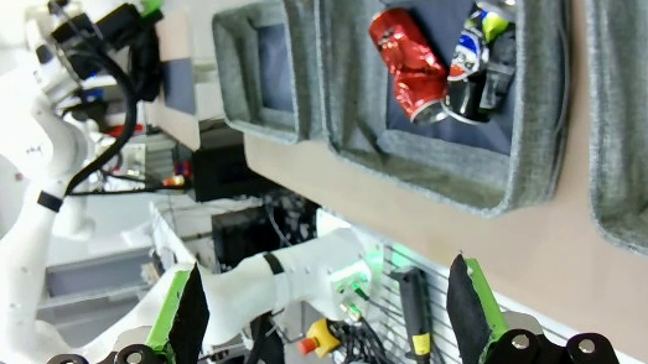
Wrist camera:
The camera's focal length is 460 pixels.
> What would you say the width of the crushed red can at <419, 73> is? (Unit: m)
0.053
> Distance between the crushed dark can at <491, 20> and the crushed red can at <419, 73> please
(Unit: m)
0.124
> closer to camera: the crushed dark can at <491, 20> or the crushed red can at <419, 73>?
crushed dark can
